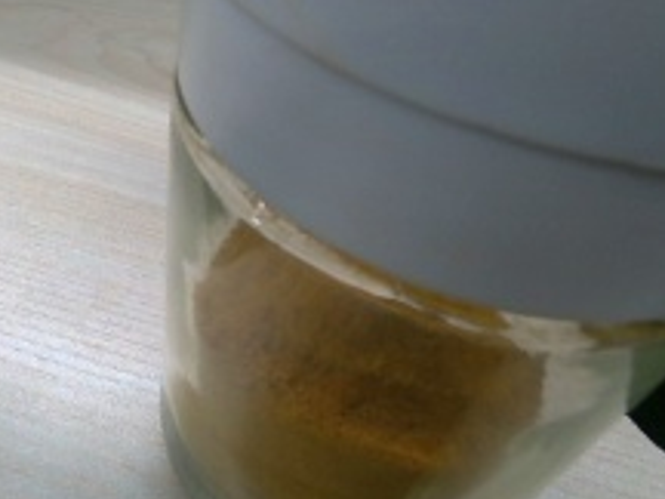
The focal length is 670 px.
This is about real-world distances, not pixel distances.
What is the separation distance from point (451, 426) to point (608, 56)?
4.3 cm

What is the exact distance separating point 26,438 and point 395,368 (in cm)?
9.1

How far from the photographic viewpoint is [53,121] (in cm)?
18.9

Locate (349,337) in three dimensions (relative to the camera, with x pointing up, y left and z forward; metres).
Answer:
(-0.009, -0.001, 0.073)

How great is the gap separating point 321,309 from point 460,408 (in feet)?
0.058

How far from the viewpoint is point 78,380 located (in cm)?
13.8

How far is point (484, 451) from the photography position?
0.081 m

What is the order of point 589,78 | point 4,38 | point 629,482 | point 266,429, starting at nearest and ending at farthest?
1. point 589,78
2. point 266,429
3. point 629,482
4. point 4,38

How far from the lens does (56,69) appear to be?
0.677ft

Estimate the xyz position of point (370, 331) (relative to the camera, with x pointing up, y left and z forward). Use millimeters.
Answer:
(-8, -4, 71)

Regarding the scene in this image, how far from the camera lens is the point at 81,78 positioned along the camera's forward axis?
0.206 metres

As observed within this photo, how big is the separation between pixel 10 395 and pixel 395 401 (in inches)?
3.70

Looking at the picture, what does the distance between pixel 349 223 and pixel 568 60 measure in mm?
24

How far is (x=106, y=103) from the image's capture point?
0.200 meters

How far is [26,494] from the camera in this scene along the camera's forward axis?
0.396 ft

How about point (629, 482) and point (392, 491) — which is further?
point (629, 482)

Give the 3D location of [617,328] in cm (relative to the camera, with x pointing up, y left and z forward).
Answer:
(-0.7, -2.7, 6.9)

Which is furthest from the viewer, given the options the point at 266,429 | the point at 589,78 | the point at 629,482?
the point at 629,482

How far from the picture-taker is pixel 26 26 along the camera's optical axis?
0.218 meters

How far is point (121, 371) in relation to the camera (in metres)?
0.142

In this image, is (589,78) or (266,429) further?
(266,429)

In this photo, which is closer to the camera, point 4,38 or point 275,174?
point 275,174
